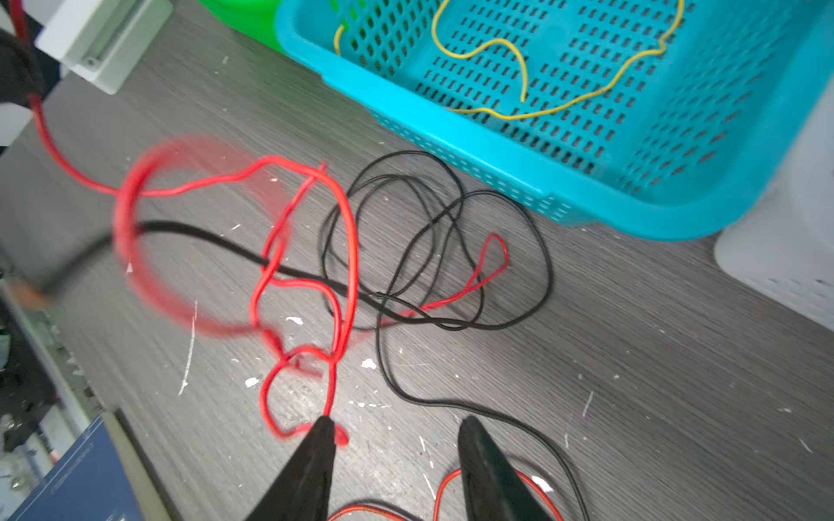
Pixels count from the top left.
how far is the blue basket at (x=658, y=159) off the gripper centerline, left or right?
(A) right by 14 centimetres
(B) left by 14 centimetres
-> (A)
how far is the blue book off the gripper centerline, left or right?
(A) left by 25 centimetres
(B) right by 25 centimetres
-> (A)
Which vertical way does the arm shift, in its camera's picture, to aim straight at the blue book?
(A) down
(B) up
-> (A)
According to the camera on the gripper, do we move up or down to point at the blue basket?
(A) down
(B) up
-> (B)
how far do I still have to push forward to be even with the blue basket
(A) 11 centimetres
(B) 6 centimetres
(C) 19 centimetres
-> (A)
